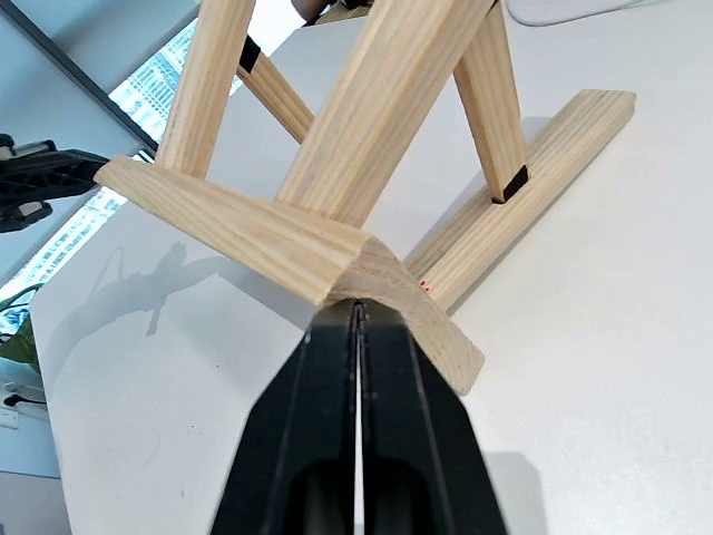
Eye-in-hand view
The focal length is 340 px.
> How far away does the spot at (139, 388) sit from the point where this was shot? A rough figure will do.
approx. 316 mm
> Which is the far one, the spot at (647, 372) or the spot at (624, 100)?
the spot at (624, 100)
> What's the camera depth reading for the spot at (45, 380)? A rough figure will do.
approx. 398 mm
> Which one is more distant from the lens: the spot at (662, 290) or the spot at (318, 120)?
the spot at (662, 290)
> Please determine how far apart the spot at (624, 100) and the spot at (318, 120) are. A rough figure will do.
approx. 219 mm
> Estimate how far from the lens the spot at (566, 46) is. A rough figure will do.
approx. 306 mm
